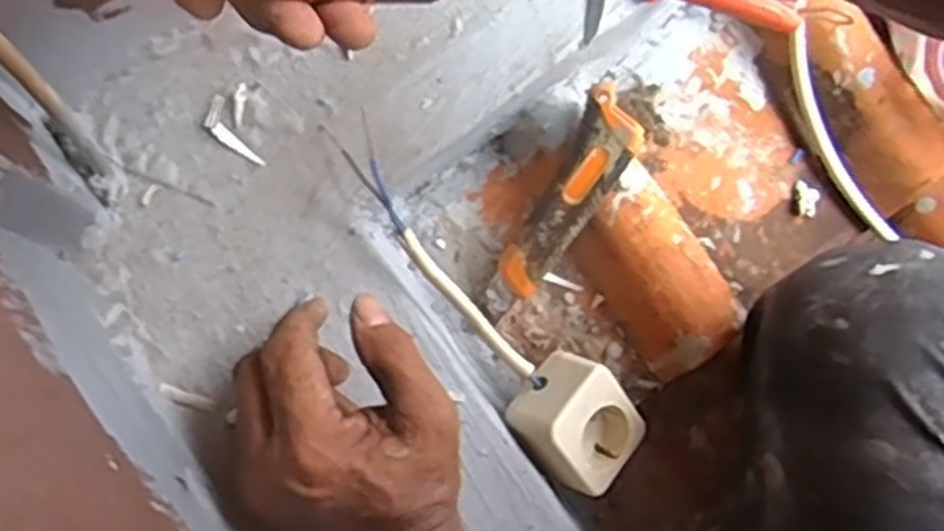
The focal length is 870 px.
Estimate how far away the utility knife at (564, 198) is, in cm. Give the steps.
Opposite edges: (616, 92), (491, 319)
Actual span across the line of sight ≈ 15.7 cm
Span in pixels = √((616 − 491)² + (319 − 92)²) = 259 px
Distance from the camera = focal length × actual span / span in pixels = 870 × 15.7 / 259 = 52.7 cm
